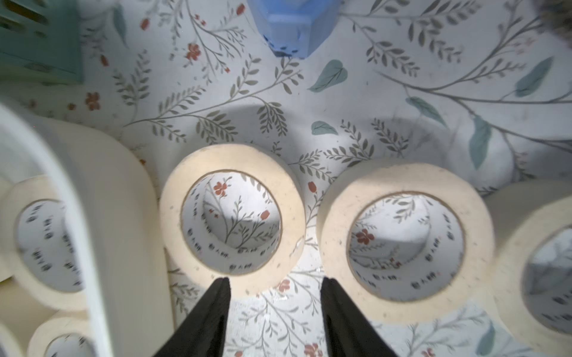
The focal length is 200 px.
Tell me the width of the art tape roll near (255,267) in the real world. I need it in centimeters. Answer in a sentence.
The art tape roll near (255,267) has a width of 11.5 centimeters.

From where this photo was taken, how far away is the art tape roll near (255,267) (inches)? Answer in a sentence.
The art tape roll near (255,267) appears at a camera distance of 6.4 inches.

